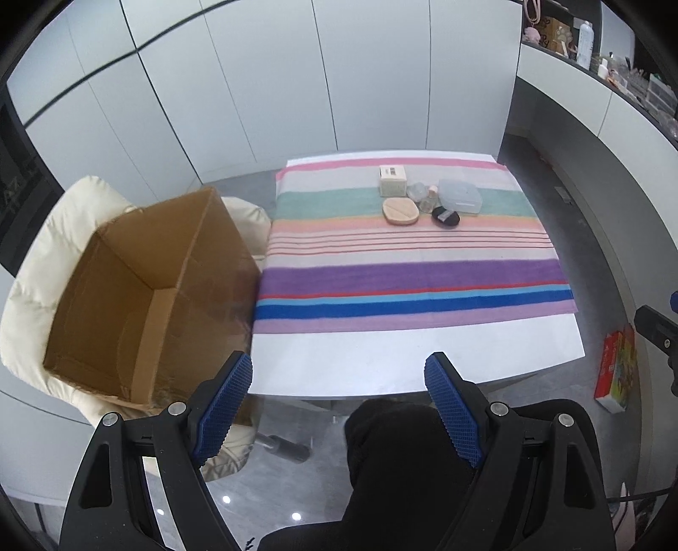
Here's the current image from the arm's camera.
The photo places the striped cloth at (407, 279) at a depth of 39 cm.
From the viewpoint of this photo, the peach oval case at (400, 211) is 45 cm away.
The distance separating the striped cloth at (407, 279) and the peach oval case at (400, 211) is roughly 13 cm.
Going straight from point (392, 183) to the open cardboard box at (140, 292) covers 57 cm.
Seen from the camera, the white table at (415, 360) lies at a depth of 33 cm.
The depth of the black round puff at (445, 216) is 42 cm.
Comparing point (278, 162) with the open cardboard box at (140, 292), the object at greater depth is point (278, 162).
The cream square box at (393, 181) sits 45 cm from the camera.
